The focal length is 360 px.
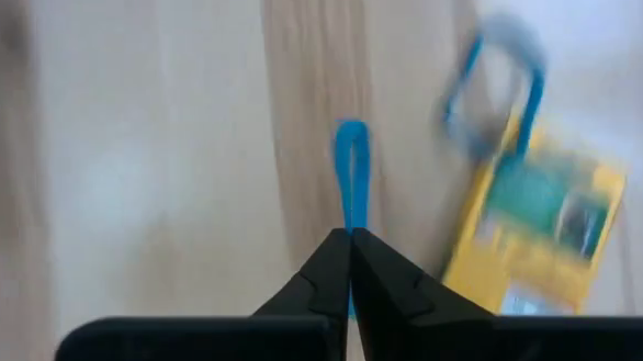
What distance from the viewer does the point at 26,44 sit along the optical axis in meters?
0.131

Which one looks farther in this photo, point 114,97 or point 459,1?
point 459,1

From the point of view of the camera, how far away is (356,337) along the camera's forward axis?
151 mm

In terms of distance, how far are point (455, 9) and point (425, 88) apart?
0.042 m

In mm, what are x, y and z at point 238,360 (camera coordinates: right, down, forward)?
(-8, 18, 36)

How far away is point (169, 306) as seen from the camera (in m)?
0.137

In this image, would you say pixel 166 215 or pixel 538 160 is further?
pixel 538 160

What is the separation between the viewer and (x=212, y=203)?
0.465 feet

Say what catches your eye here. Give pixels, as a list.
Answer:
- blue band (349,181)

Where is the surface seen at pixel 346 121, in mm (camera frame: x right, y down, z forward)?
(11, -26, 154)

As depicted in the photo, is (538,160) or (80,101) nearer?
(80,101)

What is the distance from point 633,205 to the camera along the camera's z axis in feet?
0.600

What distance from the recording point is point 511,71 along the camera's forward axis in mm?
171

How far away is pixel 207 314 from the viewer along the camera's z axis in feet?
0.457

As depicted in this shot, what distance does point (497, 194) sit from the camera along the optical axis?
0.154 m

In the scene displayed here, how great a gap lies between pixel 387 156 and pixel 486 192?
0.148ft

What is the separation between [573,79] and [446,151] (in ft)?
0.268

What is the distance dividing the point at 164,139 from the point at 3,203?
0.197ft
